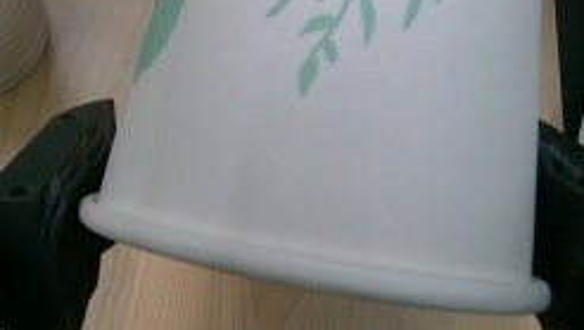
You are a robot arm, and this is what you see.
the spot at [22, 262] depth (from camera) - 6.1 centimetres.
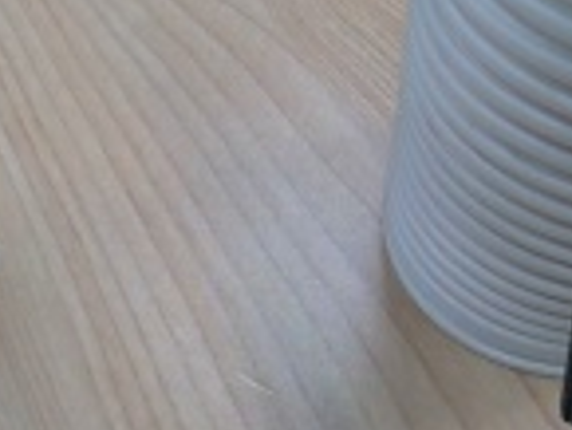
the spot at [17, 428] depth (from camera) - 17.1 centimetres.
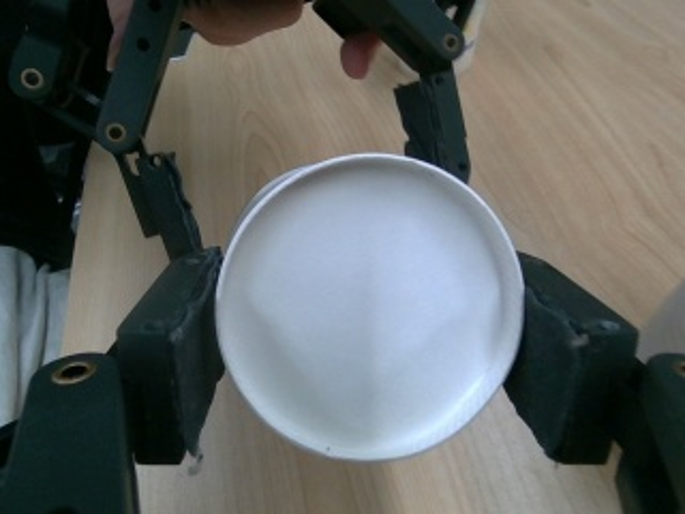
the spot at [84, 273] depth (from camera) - 27.1 centimetres.
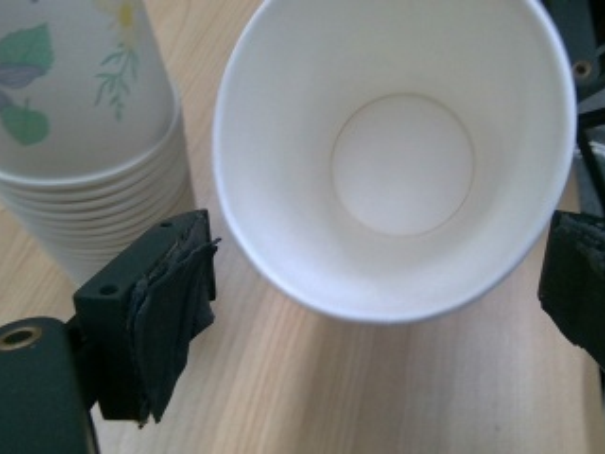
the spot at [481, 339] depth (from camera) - 23.0 centimetres.
